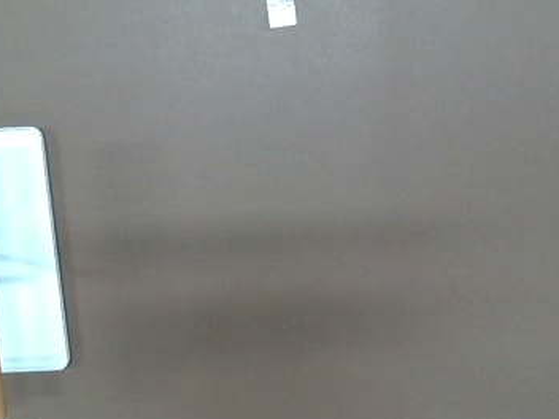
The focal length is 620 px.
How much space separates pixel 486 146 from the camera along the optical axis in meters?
0.573

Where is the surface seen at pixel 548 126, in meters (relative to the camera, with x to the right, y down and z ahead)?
(0.247, -0.077, 0.571)

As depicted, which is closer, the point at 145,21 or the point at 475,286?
the point at 145,21

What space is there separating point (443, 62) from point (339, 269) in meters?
0.213

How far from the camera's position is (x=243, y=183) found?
1.889ft

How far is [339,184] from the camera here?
578 mm

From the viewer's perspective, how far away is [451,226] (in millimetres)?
586

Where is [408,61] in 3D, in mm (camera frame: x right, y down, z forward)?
(117, -134, 558)

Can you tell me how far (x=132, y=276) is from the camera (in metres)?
0.591

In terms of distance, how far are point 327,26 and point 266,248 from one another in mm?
212

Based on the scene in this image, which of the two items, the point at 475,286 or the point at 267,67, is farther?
the point at 475,286

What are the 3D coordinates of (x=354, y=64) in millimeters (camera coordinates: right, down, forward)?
(68, -131, 558)

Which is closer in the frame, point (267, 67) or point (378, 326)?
point (267, 67)

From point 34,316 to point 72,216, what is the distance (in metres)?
0.106

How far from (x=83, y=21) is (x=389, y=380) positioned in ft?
1.470

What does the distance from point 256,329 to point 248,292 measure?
0.125ft

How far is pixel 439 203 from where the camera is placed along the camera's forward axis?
58.2 cm

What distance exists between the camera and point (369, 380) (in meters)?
0.613

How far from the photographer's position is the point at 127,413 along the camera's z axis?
61.6 cm

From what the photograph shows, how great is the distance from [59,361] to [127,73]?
286 mm

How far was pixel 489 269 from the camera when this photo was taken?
59.4cm
